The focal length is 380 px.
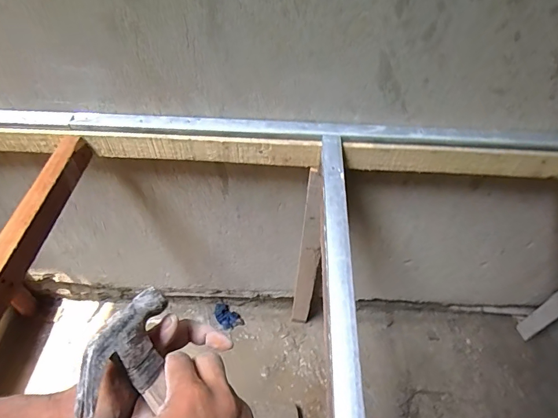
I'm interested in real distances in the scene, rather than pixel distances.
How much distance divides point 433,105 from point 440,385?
3.321 ft

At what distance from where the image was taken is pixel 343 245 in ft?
1.901

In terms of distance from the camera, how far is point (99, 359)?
10.93 inches

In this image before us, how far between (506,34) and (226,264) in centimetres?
93.0

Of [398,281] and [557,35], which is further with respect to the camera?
[398,281]

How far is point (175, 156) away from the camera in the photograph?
800 mm

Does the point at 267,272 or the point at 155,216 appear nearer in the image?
the point at 155,216

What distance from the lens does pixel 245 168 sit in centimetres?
87.3

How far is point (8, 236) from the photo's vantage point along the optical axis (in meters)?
0.609

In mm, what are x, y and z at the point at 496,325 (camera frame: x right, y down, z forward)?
(780, 418, 1384)

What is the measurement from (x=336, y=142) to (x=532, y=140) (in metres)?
0.369

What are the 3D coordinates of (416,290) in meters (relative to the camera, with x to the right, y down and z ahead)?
(0.456, 0.272, 1.281)

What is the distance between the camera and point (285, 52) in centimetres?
65.5

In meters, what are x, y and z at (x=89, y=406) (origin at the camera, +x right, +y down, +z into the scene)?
(-0.130, 0.136, 0.264)

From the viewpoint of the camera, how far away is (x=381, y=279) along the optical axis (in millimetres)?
1233

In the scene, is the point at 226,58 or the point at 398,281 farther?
the point at 398,281

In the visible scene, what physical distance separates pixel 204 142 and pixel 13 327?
46.72 inches

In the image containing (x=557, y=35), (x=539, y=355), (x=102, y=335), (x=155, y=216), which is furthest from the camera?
(x=539, y=355)

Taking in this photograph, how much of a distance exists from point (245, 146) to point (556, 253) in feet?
2.973

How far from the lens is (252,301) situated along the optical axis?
1.482 metres

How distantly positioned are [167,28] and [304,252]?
2.130 ft

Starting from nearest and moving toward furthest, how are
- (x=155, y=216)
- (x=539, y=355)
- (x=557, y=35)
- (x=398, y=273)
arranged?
1. (x=557, y=35)
2. (x=155, y=216)
3. (x=398, y=273)
4. (x=539, y=355)

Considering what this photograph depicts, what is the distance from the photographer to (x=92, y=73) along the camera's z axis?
71.8 centimetres
